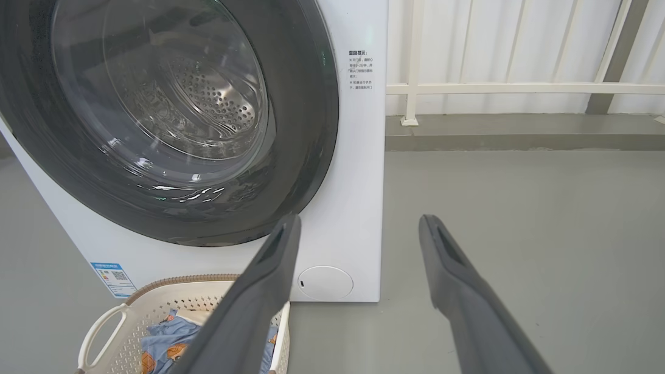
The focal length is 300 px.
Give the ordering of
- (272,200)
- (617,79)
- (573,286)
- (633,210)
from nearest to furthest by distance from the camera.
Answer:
(272,200)
(573,286)
(633,210)
(617,79)

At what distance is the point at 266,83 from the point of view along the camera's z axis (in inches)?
14.48

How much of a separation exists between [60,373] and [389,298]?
0.630 meters

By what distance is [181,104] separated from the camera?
46.0 cm

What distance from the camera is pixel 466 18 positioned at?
3.425 ft

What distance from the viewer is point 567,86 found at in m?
1.082

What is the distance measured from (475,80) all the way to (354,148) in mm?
993

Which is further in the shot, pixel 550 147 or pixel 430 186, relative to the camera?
pixel 550 147

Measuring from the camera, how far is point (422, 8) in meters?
0.997

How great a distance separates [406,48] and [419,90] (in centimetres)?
16.6

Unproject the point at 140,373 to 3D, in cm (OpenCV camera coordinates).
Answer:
(-31.0, 30.0, 50.4)

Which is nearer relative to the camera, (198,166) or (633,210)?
(198,166)

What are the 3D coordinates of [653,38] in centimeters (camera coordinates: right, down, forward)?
(120.6, -55.8, 99.0)

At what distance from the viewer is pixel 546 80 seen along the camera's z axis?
44.17 inches

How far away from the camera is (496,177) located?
3.332 feet

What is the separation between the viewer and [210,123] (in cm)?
47.0

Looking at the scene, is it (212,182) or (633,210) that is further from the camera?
(633,210)

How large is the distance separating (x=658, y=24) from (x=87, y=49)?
5.494 feet

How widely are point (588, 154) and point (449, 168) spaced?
568mm

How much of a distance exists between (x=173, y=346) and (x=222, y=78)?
0.430 meters

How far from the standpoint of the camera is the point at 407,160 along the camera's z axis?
3.764 ft

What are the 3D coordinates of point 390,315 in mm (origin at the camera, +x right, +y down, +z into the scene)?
(116, 255, 609)

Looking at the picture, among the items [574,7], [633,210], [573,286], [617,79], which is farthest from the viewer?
[617,79]
